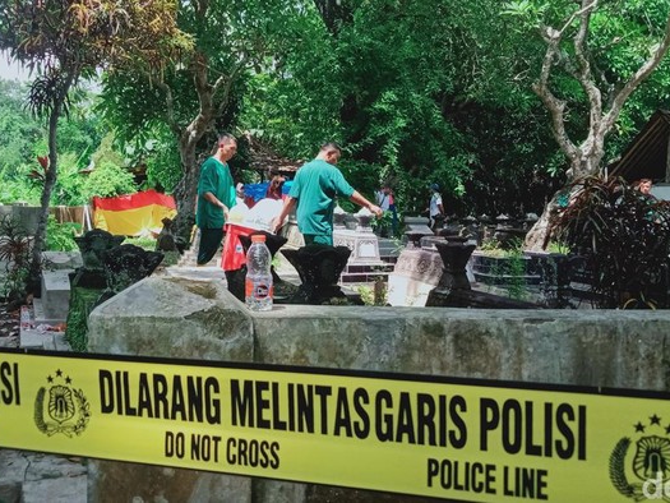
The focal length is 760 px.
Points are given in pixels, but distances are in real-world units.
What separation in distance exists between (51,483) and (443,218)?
641 inches

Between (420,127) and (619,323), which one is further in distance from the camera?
(420,127)

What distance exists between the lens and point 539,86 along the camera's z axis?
1660 cm

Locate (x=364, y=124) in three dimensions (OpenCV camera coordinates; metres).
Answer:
(0.80, -3.47, 20.88)

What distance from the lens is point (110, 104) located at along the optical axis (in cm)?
1936

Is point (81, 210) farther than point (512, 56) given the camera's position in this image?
Yes

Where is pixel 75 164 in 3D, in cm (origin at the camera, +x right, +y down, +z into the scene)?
(-1063, -359, 3160)

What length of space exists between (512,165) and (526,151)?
0.72m

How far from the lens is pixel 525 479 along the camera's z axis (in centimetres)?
251

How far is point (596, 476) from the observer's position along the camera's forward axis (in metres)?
2.45

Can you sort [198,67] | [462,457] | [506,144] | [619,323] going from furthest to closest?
[506,144]
[198,67]
[619,323]
[462,457]

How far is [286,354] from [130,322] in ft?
2.23

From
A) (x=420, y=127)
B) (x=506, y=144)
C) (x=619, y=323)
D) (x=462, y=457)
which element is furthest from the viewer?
(x=506, y=144)

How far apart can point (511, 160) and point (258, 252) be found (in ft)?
71.8

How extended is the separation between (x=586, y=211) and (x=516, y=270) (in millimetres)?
4579

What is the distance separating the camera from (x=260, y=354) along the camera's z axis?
132 inches

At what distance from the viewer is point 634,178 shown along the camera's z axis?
2021cm

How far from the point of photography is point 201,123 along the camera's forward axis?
17.8 metres

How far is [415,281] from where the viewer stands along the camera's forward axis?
33.8 feet

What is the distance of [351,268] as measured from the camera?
1222cm

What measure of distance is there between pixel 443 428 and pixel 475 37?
17.6 metres

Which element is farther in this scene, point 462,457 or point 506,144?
point 506,144

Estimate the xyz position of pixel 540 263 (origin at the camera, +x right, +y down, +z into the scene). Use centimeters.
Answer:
(267, 16, 988)
